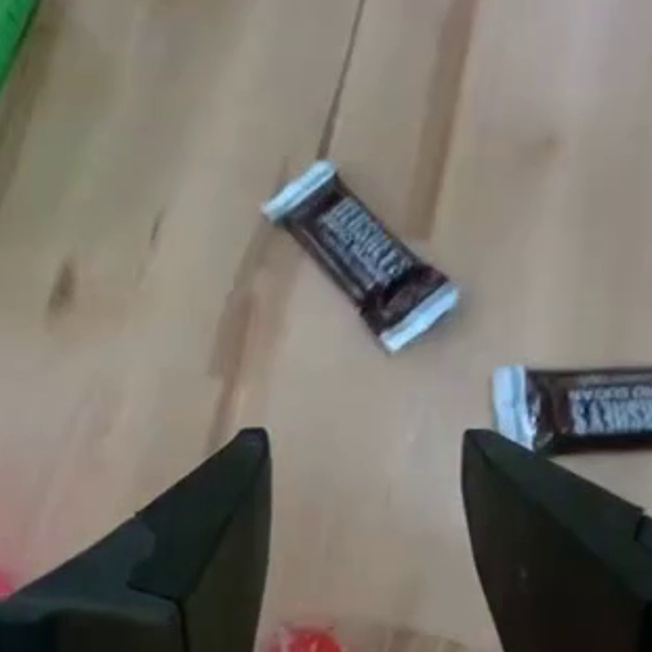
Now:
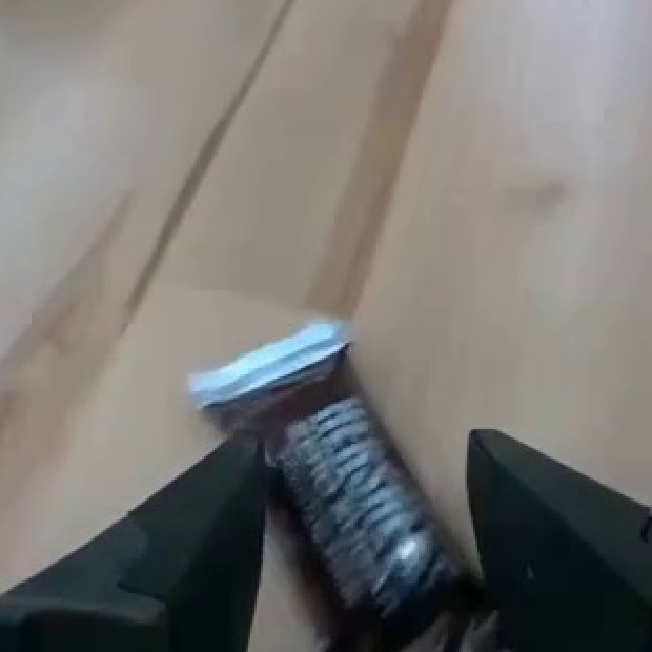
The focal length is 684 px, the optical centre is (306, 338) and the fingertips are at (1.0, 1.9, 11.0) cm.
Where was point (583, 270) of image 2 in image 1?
[564, 200]
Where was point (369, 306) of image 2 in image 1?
[439, 233]
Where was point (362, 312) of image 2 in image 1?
[436, 237]
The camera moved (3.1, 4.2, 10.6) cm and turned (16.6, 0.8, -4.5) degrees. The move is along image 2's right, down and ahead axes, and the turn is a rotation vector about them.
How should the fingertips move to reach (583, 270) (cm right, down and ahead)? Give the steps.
Match in image 1: (564, 200)
Lens distortion: small
Without the rotation = (564, 200) rotated by (-16.6, -0.8, 4.5) degrees = (552, 420)
Disparity in y = 420 - 270 = 150 px
Pixels from centre = 420 - 338 = 82 px
Depth = (focal length * move down - pixels from centre * move ahead) / disparity = (684 * 4.2 - 82 * 10.6) / 150 = (2872.8 - 869.2) / 150 = 2003.6 / 150 = 13.4 cm
Right of the camera = (x - centre x) * depth / focal length = (583 - 306) * 13.4 / 684 = 5.4 cm
Down from the camera = (y - centre y) * depth / focal length = (270 - 338) * 13.4 / 684 = -1.3 cm
From the fingertips = (right, down, depth) - fingertips = (5.4, -1.3, 13.4) - (1.0, 1.9, 11.0) = (4.4, -3.2, 2.4) cm
Would the fingertips close on that exact spot? no
